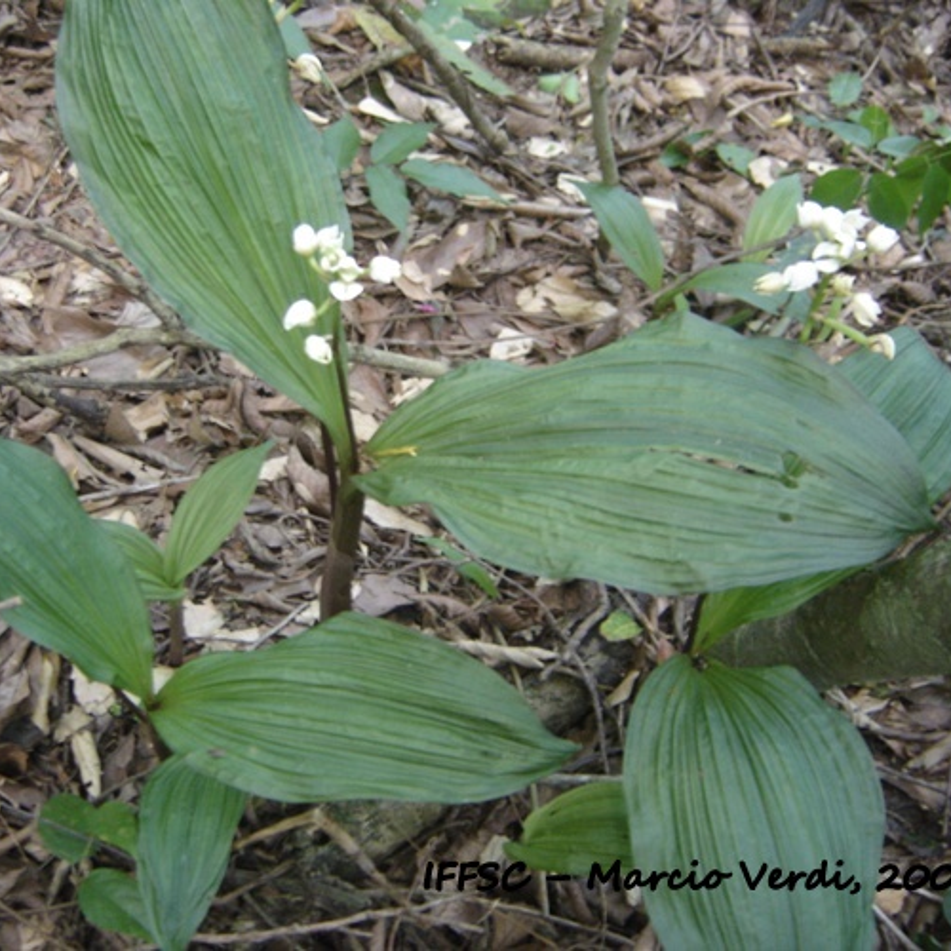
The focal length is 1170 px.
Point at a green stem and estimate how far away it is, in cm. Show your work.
Pixel: (343, 504)
Edge pixels: (339, 322), (339, 611)
Size in pixels = 611 - 322 = 289 px
Physical size ≈ 11.2 cm
Distance from the camera = focal length * physical size / size in pixels = 1170 * 11.2 / 289 = 45.3 cm
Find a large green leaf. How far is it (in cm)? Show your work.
Pixel: (657, 465)
Edge pixels: (366, 453), (919, 470)
Size in pixels = sqrt((919 - 366)^2 + (470 - 453)^2) = 553 px
Physical size ≈ 18.0 cm
Distance from the camera = focal length * physical size / size in pixels = 1170 * 18.0 / 553 = 38.1 cm
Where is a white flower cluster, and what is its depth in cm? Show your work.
Pixel: (832, 261)
Edge pixels: (813, 202), (891, 358)
Size in pixels = sqrt((891 - 813)^2 + (358 - 202)^2) = 174 px
Physical size ≈ 6.1 cm
Distance from the camera = focal length * physical size / size in pixels = 1170 * 6.1 / 174 = 41.0 cm
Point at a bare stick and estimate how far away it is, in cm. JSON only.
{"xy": [21, 225], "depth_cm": 57.3}
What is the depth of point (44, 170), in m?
0.743
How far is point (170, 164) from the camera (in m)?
0.420
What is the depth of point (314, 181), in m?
0.434
